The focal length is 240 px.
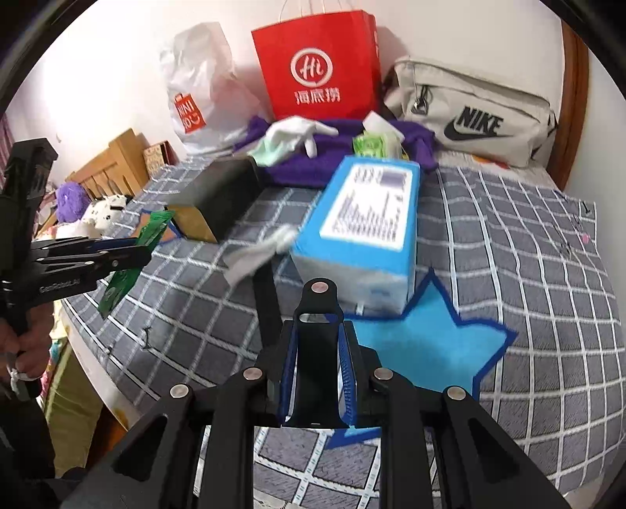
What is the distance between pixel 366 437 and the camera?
13.1 cm

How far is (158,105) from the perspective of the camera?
1.913ft

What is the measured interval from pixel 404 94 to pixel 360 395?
0.485m

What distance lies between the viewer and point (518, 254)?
0.196 metres

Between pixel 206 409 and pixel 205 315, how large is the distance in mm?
173

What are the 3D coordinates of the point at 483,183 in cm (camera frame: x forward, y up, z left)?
(29.3, 12.9, -25.7)

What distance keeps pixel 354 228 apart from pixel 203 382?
0.182 metres

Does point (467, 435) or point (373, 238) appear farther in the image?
point (373, 238)

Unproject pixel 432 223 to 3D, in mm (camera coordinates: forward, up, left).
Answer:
(250, 49, -131)

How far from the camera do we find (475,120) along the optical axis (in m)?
0.299

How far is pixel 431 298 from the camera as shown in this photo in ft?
0.635

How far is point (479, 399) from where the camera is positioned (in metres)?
0.127

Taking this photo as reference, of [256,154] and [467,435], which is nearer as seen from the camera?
[467,435]

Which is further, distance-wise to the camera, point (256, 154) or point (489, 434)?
point (256, 154)

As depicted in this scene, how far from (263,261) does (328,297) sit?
0.420ft

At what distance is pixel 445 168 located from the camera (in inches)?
12.48

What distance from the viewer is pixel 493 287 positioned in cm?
17.4
